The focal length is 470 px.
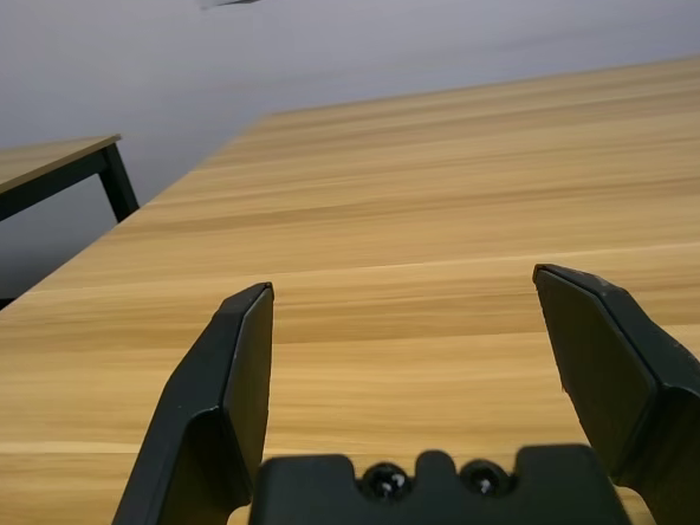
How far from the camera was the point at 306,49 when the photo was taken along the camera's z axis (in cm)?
98.9

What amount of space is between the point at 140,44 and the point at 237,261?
0.95 meters

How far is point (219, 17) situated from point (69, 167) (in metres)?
0.45

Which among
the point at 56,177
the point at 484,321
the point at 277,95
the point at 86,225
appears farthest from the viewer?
the point at 86,225

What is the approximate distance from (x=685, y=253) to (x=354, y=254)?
0.655ft

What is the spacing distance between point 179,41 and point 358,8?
41.0 cm

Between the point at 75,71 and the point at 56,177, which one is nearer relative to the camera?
the point at 56,177

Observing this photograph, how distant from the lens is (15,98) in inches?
46.27

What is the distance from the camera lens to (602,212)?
328 mm

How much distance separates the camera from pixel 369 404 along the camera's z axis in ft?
0.65

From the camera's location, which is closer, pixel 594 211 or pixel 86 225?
pixel 594 211

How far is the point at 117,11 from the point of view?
3.371 feet

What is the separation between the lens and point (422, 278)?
0.28 meters

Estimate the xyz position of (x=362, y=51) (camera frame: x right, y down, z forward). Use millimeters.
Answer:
(25, -436, 969)

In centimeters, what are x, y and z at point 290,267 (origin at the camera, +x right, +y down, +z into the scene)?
(-4.1, 0.4, 32.4)

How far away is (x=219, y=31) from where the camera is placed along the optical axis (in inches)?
39.65

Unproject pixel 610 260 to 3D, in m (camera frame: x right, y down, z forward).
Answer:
(0.153, -0.001, 0.272)

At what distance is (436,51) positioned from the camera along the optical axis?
3.087 ft

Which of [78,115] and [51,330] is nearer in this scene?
[51,330]

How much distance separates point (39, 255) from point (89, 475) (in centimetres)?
147.8

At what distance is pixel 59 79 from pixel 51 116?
0.10 m

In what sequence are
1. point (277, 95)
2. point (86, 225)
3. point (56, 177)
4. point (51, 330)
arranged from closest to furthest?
point (51, 330) < point (56, 177) < point (277, 95) < point (86, 225)

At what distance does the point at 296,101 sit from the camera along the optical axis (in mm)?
1048
